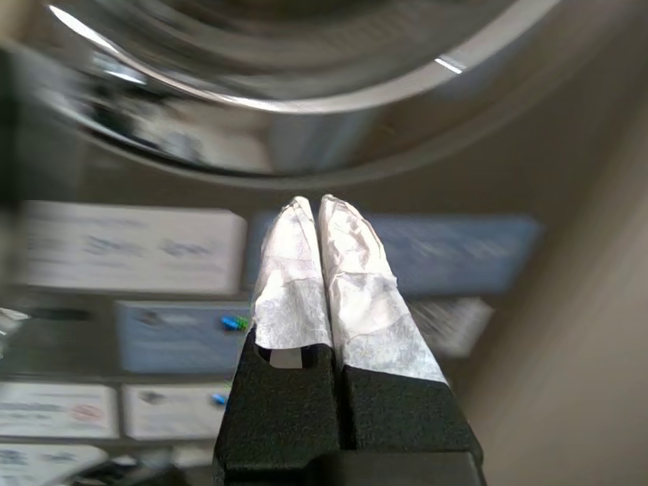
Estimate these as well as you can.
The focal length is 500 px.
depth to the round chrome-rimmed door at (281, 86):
0.366m
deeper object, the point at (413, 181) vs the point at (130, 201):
The point at (413, 181)
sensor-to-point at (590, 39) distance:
0.423m
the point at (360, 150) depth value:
0.413m
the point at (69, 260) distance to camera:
0.407m
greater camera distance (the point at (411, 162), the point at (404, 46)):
The point at (411, 162)
